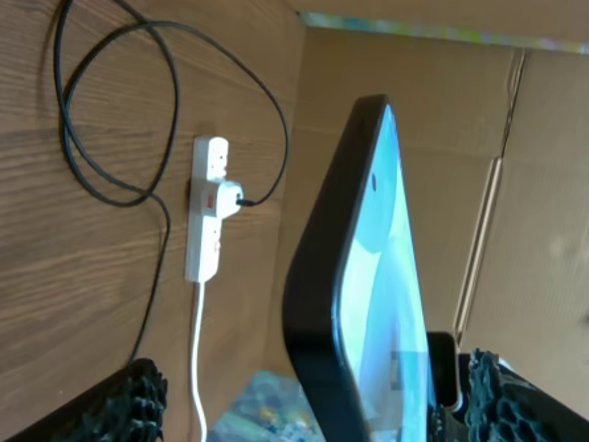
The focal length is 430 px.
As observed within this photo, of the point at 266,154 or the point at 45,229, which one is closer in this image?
the point at 45,229

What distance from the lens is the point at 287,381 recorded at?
108.3 cm

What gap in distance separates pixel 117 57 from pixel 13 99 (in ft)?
0.393

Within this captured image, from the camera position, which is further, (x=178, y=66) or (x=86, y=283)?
(x=178, y=66)

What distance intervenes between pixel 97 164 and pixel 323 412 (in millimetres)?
422

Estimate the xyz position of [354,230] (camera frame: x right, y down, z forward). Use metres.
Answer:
(0.010, 0.002, 0.069)

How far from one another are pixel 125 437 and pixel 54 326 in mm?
386

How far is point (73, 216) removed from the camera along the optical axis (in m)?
0.412

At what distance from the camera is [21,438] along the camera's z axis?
63mm

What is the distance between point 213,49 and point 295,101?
38.4cm

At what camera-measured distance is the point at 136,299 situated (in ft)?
1.738

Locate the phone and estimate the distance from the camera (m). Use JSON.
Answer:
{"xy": [352, 293], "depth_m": 0.066}

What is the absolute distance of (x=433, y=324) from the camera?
36.68 inches

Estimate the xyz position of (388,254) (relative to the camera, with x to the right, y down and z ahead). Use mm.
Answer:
(21, 8, 95)

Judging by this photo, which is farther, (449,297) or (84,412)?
(449,297)

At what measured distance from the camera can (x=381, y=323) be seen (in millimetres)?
84

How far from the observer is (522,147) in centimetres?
83.6

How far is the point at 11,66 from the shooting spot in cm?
33.0
